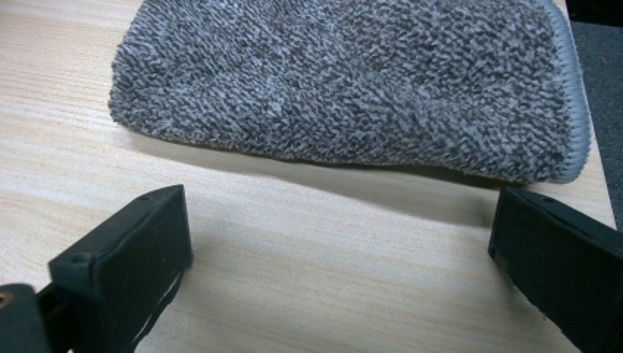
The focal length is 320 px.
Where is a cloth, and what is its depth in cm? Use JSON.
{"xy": [346, 81], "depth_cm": 9.9}
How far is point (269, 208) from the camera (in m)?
0.10
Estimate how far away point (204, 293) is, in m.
0.09
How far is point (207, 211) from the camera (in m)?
0.10
